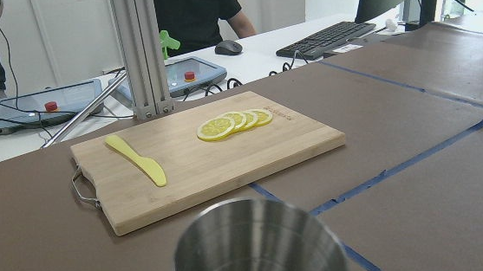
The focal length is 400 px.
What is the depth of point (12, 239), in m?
0.46
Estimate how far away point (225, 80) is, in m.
1.17
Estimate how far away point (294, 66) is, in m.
1.23
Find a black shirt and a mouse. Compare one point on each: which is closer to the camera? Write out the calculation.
Black shirt: pixel (190, 3), depth ≈ 179.4 cm
Mouse: pixel (226, 47), depth ≈ 140.0 cm
Compare the depths: 140.0 < 179.4
Closer to the camera: mouse
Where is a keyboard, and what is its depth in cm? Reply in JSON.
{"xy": [329, 38], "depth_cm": 136.7}
